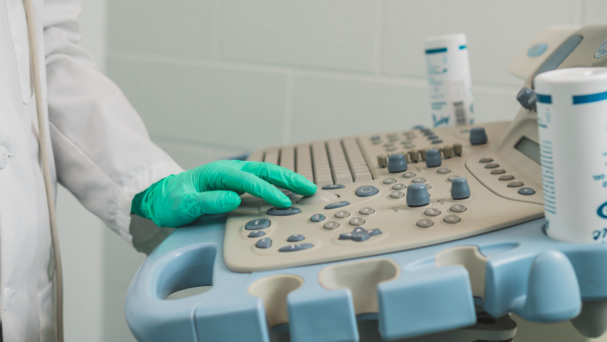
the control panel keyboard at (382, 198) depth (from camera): 65.1 cm
